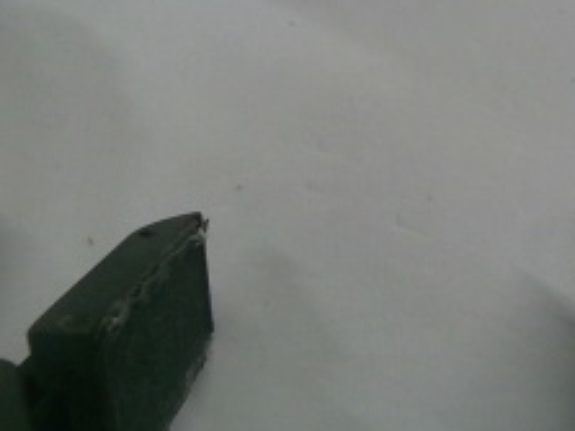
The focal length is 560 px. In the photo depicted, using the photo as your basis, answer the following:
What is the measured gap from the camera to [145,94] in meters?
0.14

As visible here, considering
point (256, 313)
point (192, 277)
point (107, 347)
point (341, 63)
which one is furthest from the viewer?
point (341, 63)

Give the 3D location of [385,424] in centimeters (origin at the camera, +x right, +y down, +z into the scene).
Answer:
(1.7, 3.7, 9.7)

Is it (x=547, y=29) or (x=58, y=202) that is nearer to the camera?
(x=58, y=202)

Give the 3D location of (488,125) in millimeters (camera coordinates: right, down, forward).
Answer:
(48, -22, 129)

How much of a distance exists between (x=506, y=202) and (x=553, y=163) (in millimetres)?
17

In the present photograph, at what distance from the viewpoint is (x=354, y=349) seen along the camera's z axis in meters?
0.10

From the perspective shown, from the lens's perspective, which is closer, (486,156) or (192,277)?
(192,277)

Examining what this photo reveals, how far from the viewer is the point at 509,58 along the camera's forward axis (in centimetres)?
14.1

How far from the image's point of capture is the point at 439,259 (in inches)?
4.41

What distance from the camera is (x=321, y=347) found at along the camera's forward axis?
104 mm

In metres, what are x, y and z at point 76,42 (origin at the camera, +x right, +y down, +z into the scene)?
(-0.051, -0.042, 0.144)

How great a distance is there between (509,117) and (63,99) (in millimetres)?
104

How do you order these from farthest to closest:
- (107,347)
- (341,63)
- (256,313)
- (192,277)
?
(341,63) → (256,313) → (192,277) → (107,347)

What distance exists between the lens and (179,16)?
0.15 m

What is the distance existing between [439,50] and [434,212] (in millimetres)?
50

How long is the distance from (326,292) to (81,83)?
3.01 inches

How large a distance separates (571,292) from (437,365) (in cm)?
3.3

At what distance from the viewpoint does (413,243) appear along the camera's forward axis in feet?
0.37

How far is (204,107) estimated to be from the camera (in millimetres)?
134

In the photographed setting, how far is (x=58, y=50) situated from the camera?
5.64 inches

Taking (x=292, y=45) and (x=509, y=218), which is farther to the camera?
(x=292, y=45)

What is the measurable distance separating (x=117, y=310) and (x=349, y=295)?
0.174 ft
